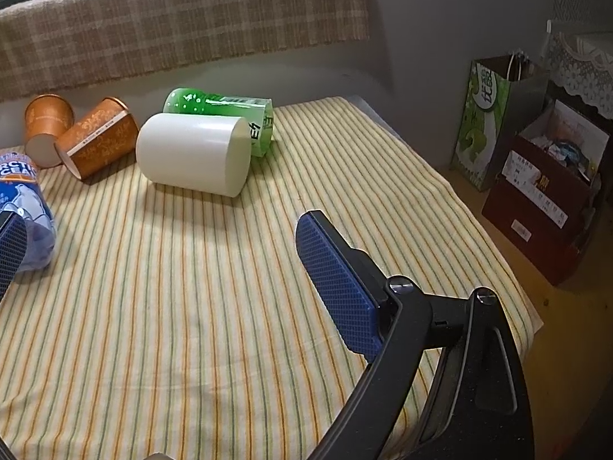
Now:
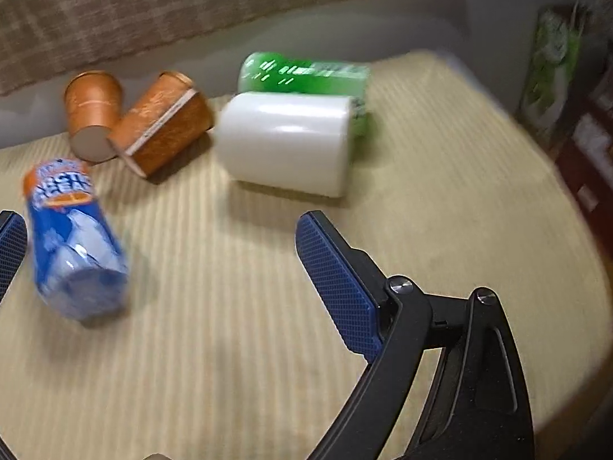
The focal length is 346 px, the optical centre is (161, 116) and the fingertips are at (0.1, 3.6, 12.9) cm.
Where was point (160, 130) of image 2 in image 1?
[96, 139]
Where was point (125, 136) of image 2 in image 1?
[68, 142]
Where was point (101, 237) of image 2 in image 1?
[38, 204]
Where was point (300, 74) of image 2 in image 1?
[213, 104]
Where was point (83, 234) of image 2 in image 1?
[24, 198]
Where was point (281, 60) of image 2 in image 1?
[199, 93]
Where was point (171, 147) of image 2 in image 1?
[104, 155]
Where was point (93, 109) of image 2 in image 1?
[46, 122]
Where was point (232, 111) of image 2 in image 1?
[148, 125]
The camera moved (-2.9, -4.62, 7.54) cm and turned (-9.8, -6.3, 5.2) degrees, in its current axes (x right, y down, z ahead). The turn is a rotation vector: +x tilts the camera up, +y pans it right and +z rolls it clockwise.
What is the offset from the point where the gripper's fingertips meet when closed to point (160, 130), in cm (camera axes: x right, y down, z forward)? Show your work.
Match in image 1: (96, 139)
Lens distortion: small
Corrected for the turn = (96, 139) rotated by (9.8, 6.3, -5.2) degrees = (134, 84)
Disparity in y = 84 − 130 = -46 px
Pixels from centre = 84 − 116 = -32 px
Depth = (focal length × move down − pixels from centre × move ahead) ÷ disparity = (346 × (-4.62) − (-32) × 7.54) ÷ (-46) = (-1598.52 − (-241.28)) ÷ (-46) = -1357.24 ÷ (-46) = 29.5 cm
Right of the camera = (x − centre x) × depth ÷ focal length = (160 − 161) × 29.5 ÷ 346 = -0.1 cm
Down from the camera = (y − centre y) × depth ÷ focal length = (130 − 116) × 29.5 ÷ 346 = 1.2 cm
From the fingertips = (right, down, depth) − fingertips = (-0.1, 1.2, 29.5) − (0.1, 3.6, 12.9) = (-0.2, -2.4, 16.6) cm
Would the fingertips close on that exact spot? no
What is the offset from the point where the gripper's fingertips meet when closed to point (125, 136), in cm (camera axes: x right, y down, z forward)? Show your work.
Match in image 1: (68, 142)
Lens distortion: small
Corrected for the turn = (68, 142) rotated by (9.8, 6.3, -5.2) degrees = (108, 89)
Disparity in y = 89 − 136 = -47 px
Pixels from centre = 89 − 116 = -27 px
Depth = (focal length × move down − pixels from centre × move ahead) ÷ disparity = (346 × (-4.62) − (-27) × 7.54) ÷ (-47) = (-1598.52 − (-203.58)) ÷ (-47) = -1394.94 ÷ (-47) = 29.7 cm
Right of the camera = (x − centre x) × depth ÷ focal length = (125 − 161) × 29.7 ÷ 346 = -3.1 cm
Down from the camera = (y − centre y) × depth ÷ focal length = (136 − 116) × 29.7 ÷ 346 = 1.7 cm
From the fingertips = (right, down, depth) − fingertips = (-3.1, 1.7, 29.7) − (0.1, 3.6, 12.9) = (-3.2, -1.9, 16.8) cm
Would the fingertips close on that exact spot? no
